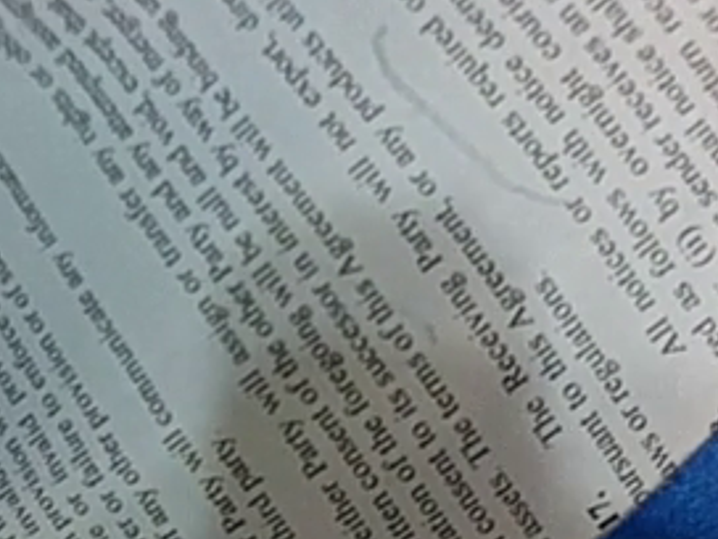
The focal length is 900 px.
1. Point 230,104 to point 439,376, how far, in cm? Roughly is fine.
4 centimeters.
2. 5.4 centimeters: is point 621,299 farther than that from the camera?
Yes.
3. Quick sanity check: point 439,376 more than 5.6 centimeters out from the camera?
Yes.
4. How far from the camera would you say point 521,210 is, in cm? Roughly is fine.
10 centimeters.
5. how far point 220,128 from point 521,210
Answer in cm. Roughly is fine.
4 centimeters.
